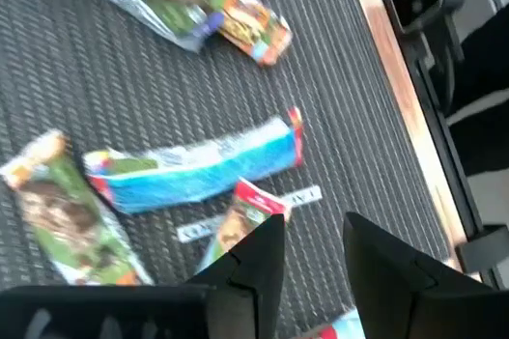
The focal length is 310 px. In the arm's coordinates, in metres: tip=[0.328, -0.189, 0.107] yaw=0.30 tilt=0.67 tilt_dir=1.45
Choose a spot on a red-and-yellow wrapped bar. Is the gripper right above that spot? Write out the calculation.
Red-and-yellow wrapped bar: at (242, 218)
Spot straight below the gripper: (254, 241)
Gap right in the picture ~ -0.012 m
Gap up in the picture ~ 0.013 m
Picture right, in the arm's axes = (cos(yaw), sin(yaw)) = (cos(0.30), sin(0.30)) = (0.955, 0.296)
Picture up, in the arm's axes = (-sin(yaw), cos(yaw)) = (-0.296, 0.955)
Move = gap right * picture right + gap up * picture up = -0.012 * (0.955, 0.296) + 0.013 * (-0.296, 0.955) = (-0.015, 0.009) m
Target = tip + move = (0.328, -0.189) + (-0.015, 0.009) = (0.313, -0.180) m
Length of the move = sqrt((-0.015)**2 + 0.009**2) = 0.017 m
Lined up (within 0.02 m)? 0.017 < 0.02, so yes
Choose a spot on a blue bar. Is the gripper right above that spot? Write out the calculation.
Blue bar: at (194, 171)
Spot straight below the gripper: (254, 241)
Gap right in the picture ~ -0.042 m
Gap up in the picture ~ 0.040 m
Picture right, in the arm's axes = (cos(yaw), sin(yaw)) = (cos(0.30), sin(0.30)) = (0.955, 0.296)
Picture up, in the arm's axes = (-sin(yaw), cos(yaw)) = (-0.296, 0.955)
Move = gap right * picture right + gap up * picture up = -0.042 * (0.955, 0.296) + 0.040 * (-0.296, 0.955) = (-0.052, 0.026) m
Target = tip + move = (0.328, -0.189) + (-0.052, 0.026) = (0.276, -0.163) m
Length of the move = sqrt((-0.052)**2 + 0.026**2) = 0.058 m
Lined up (within 0.02 m)? 0.058 >= 0.02, so no
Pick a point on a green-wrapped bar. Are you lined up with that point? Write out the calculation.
Green-wrapped bar: at (69, 221)
Spot straight below the gripper: (254, 241)
Gap right in the picture ~ -0.103 m
Gap up in the picture ~ 0.009 m
Picture right, in the arm's axes = (cos(yaw), sin(yaw)) = (cos(0.30), sin(0.30)) = (0.955, 0.296)
Picture up, in the arm's axes = (-sin(yaw), cos(yaw)) = (-0.296, 0.955)
Move = gap right * picture right + gap up * picture up = -0.103 * (0.955, 0.296) + 0.009 * (-0.296, 0.955) = (-0.101, -0.022) m
Target = tip + move = (0.328, -0.189) + (-0.101, -0.022) = (0.227, -0.211) m
Length of the move = sqrt((-0.101)**2 + (-0.022)**2) = 0.103 m
Lined up (within 0.02 m)? 0.103 >= 0.02, so no
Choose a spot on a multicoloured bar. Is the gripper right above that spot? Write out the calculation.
Multicoloured bar: at (222, 19)
Spot straight below the gripper: (254, 241)
Gap right in the picture ~ -0.031 m
Gap up in the picture ~ 0.150 m
Picture right, in the arm's axes = (cos(yaw), sin(yaw)) = (cos(0.30), sin(0.30)) = (0.955, 0.296)
Picture up, in the arm's axes = (-sin(yaw), cos(yaw)) = (-0.296, 0.955)
Move = gap right * picture right + gap up * picture up = -0.031 * (0.955, 0.296) + 0.150 * (-0.296, 0.955) = (-0.074, 0.134) m
Target = tip + move = (0.328, -0.189) + (-0.074, 0.134) = (0.254, -0.055) m
Length of the move = sqrt((-0.074)**2 + 0.134**2) = 0.153 m
Lined up (within 0.02 m)? 0.153 >= 0.02, so no
